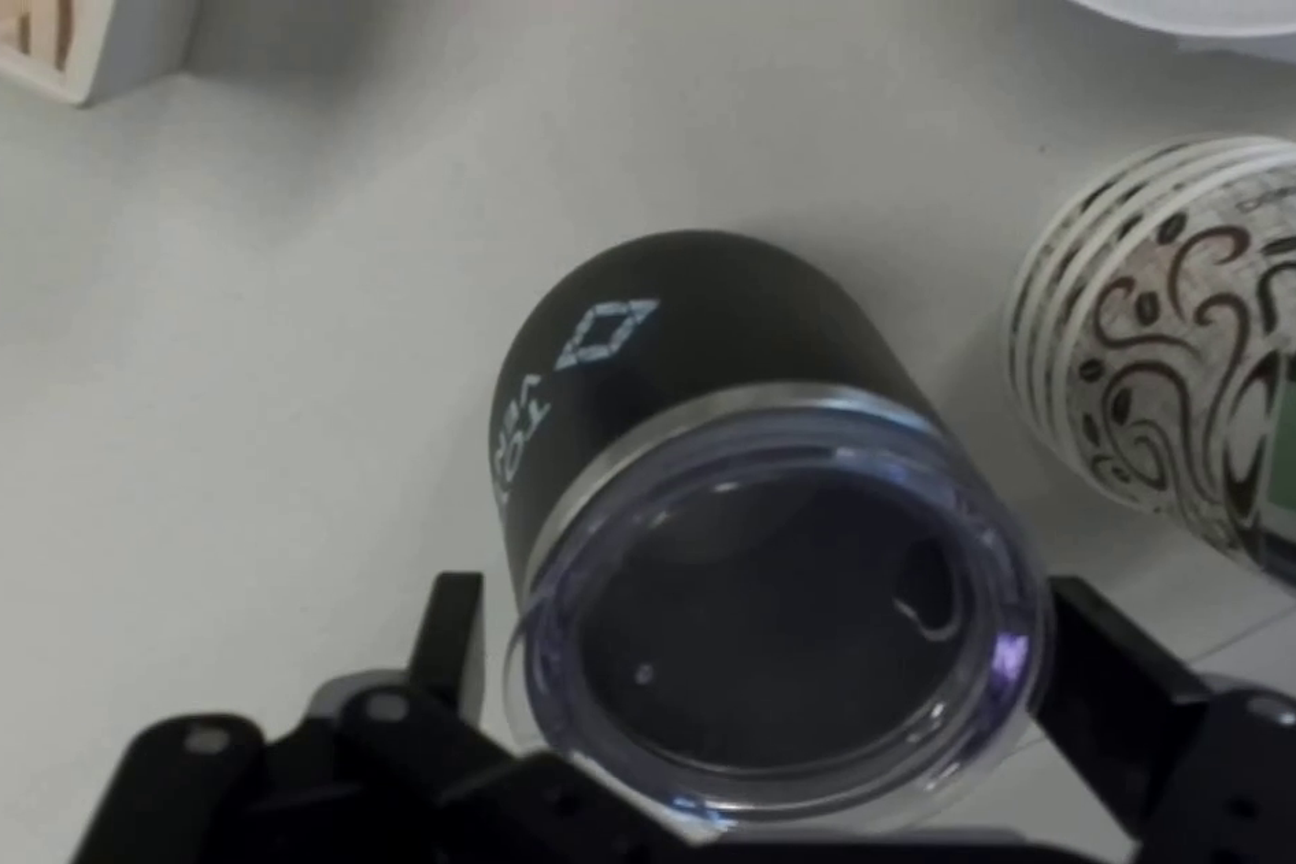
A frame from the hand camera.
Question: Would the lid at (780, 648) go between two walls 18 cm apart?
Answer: Yes.

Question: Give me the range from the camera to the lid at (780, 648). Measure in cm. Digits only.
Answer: 16.5

